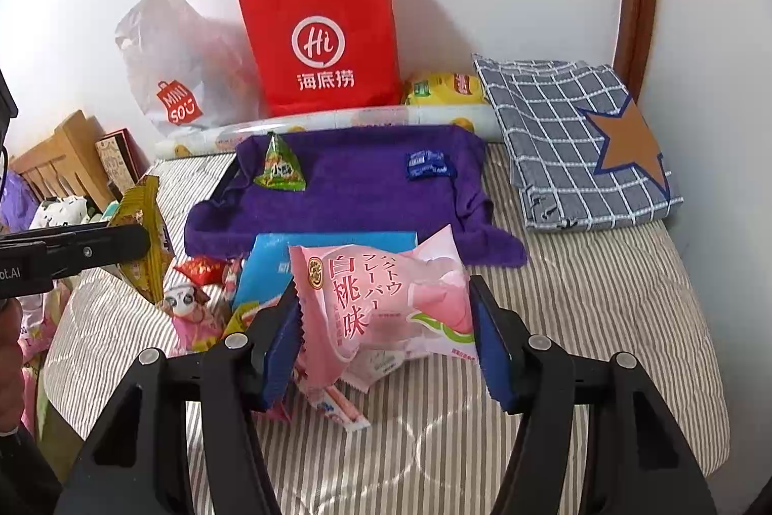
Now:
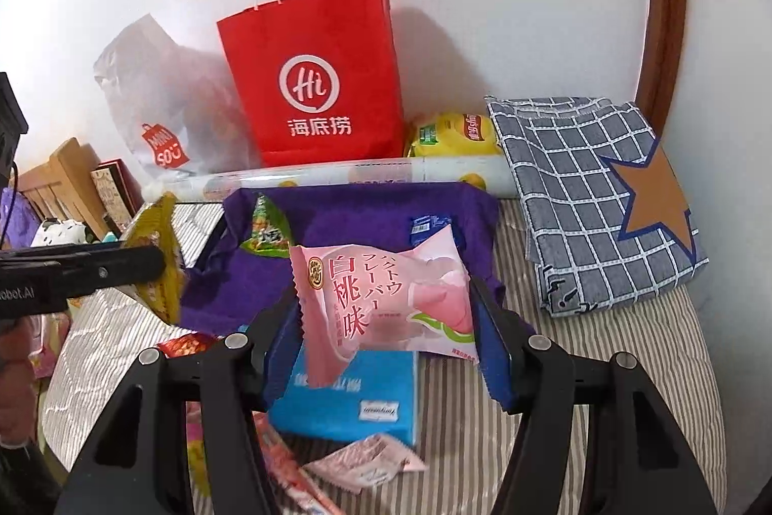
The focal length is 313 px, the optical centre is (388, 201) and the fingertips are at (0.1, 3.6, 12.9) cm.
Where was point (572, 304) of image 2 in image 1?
[553, 217]
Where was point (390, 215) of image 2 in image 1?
[389, 154]
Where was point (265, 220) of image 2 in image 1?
[277, 155]
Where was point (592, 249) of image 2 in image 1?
[570, 178]
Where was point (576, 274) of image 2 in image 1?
[555, 194]
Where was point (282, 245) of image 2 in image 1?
[293, 178]
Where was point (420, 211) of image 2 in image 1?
[416, 149]
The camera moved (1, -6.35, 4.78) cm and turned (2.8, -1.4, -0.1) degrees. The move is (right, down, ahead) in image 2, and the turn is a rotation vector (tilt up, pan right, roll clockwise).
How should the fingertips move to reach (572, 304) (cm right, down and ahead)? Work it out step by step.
In image 1: (553, 217)
Lens distortion: too large to triangulate
Depth ~ 24.5 cm
Right of the camera ~ 17.3 cm
Down from the camera ~ 9.6 cm
From the fingertips = (right, down, depth) - fingertips = (17.3, 9.6, 24.5) - (0.1, 3.6, 12.9) = (17.2, 6.0, 11.6) cm
If I closed now, would that point be between the fingertips? no
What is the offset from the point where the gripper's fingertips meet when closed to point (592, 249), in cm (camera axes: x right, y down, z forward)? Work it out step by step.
In image 1: (570, 178)
Lens distortion: too large to triangulate
Depth ~ 28.0 cm
Right of the camera ~ 21.9 cm
Down from the camera ~ 5.2 cm
From the fingertips = (right, down, depth) - fingertips = (21.9, 5.2, 28.0) - (0.1, 3.6, 12.9) = (21.8, 1.6, 15.1) cm
If I closed now, would that point be between the fingertips? no
